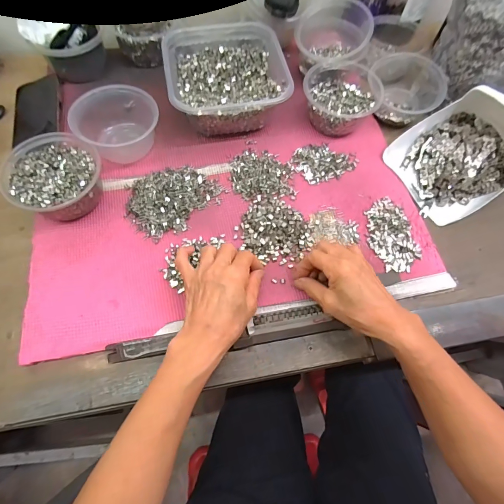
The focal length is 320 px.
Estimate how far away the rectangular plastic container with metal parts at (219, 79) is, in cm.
49.8
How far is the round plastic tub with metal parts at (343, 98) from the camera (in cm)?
50.0
